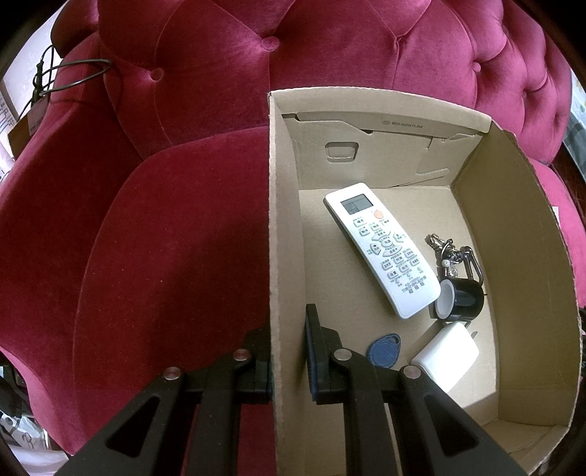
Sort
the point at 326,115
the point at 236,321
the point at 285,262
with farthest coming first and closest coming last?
1. the point at 236,321
2. the point at 326,115
3. the point at 285,262

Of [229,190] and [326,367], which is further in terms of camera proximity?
[229,190]

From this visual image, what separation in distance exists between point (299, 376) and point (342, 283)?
4.38 inches

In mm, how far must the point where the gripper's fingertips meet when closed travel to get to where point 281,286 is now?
53

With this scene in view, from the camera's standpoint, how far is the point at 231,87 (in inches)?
10.12

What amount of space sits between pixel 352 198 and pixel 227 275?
13.5cm

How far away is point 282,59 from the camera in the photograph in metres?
0.224

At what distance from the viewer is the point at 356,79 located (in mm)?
240

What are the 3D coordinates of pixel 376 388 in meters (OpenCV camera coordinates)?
(0.028, 0.043, 0.059)

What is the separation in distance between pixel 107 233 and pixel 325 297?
29.6 centimetres

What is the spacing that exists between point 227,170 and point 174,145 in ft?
0.527

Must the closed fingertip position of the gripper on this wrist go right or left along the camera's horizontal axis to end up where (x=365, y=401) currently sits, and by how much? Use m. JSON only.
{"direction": "right", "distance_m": 0.023}

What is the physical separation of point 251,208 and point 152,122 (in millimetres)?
264

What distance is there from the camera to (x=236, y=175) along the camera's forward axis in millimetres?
258

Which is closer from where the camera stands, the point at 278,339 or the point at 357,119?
the point at 278,339

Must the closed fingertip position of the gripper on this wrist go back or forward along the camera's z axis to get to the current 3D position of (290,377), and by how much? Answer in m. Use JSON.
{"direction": "back", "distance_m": 0.057}

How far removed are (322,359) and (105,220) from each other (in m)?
0.348

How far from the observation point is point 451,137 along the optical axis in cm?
15.1

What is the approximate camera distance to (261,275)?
0.194m

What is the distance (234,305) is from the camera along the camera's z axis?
0.183m

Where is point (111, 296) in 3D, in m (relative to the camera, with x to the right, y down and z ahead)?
(-0.200, 0.050, 0.196)

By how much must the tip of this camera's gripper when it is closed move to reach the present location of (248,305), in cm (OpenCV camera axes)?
(-3.2, 1.0, 5.2)

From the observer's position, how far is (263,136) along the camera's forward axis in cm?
29.4

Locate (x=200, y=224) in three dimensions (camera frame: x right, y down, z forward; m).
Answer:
(-0.093, -0.030, 0.227)

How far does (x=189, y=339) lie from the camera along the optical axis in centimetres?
17.2

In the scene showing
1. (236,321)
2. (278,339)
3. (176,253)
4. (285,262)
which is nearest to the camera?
(278,339)

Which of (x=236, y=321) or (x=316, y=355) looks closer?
(x=316, y=355)
